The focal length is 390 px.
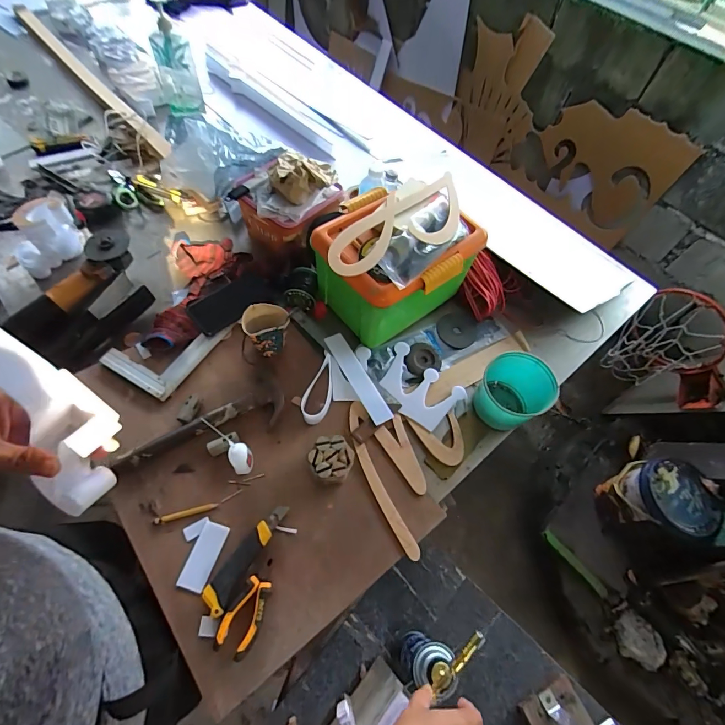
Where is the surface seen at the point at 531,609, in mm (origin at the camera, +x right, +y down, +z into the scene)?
(519, 755, 1201)

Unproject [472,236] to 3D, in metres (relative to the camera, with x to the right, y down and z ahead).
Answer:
(0.210, -0.242, 0.750)

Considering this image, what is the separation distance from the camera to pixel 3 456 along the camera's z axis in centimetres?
31.7

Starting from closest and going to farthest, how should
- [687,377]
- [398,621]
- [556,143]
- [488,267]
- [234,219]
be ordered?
[398,621] < [488,267] < [234,219] < [687,377] < [556,143]

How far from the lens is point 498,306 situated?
88.1cm

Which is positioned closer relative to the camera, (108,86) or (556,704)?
(556,704)

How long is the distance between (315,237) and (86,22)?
1.242m

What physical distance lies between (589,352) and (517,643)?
0.606m

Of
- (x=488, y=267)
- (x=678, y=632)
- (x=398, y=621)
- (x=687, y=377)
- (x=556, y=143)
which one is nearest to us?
(x=398, y=621)

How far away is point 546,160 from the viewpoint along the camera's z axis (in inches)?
66.63

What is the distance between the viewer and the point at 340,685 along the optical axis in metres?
0.677

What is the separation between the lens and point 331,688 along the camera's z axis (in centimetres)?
67.5

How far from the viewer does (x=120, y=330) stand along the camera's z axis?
0.782 meters

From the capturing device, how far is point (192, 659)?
0.531 metres

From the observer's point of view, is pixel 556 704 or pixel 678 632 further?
pixel 678 632

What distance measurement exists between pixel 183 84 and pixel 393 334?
0.884 meters

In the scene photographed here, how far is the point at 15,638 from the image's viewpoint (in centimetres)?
28.3

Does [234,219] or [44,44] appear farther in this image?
[44,44]

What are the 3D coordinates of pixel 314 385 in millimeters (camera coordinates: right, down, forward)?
(-91, 44, 740)

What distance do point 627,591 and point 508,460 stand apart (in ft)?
1.680

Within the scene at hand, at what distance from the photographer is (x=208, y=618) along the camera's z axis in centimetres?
55.5

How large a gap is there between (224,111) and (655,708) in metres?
2.118

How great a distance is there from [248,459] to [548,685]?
0.665 meters
